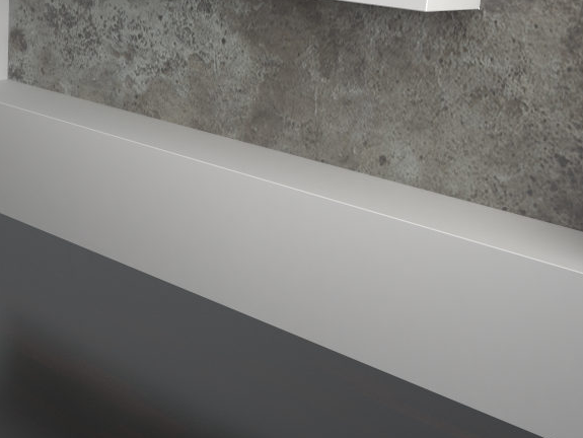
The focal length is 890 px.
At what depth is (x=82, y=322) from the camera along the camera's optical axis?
2308 mm

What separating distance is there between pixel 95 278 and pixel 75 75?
86cm

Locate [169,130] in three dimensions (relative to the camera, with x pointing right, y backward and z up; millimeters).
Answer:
(-380, -2759, 277)

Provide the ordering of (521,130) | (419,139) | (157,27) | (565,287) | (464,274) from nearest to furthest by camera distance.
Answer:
(565,287) < (464,274) < (521,130) < (419,139) < (157,27)

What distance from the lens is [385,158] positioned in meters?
2.42

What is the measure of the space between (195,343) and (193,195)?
44cm

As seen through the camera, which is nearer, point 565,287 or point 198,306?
point 565,287

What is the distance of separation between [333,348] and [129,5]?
4.37 ft

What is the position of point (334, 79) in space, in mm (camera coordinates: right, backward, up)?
(118, -2467, 388)

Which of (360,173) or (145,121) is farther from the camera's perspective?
(145,121)

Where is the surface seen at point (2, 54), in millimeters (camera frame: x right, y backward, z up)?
(-1088, -3269, 618)

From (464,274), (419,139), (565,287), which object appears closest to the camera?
(565,287)

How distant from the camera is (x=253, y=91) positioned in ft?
8.66

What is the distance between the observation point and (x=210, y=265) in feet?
8.20

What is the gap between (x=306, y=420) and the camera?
1.98 metres

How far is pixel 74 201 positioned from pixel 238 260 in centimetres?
67

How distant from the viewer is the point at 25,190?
9.60 ft

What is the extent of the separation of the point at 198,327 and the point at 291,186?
1.46 ft

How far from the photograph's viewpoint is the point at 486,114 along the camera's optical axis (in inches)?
87.8

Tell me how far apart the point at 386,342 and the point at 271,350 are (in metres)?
0.29

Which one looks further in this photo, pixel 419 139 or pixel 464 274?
pixel 419 139

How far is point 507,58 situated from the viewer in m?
2.17

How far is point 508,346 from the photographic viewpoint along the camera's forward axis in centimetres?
202
